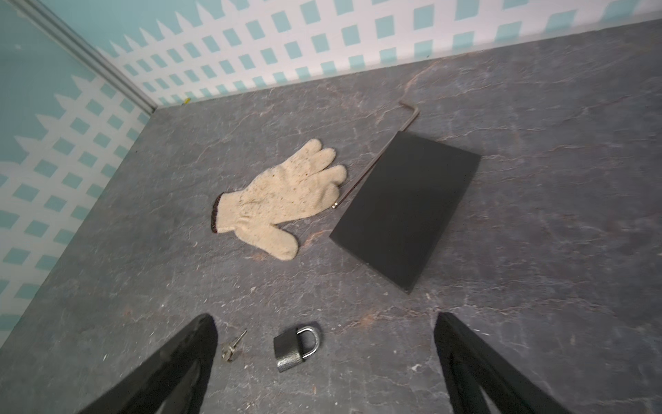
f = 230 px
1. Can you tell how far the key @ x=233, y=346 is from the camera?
About 28 cm
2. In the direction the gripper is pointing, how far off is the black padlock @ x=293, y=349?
About 9 cm
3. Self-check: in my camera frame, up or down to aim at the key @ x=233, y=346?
Down
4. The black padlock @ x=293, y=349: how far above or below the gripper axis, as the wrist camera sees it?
15 cm down
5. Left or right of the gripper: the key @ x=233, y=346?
Left
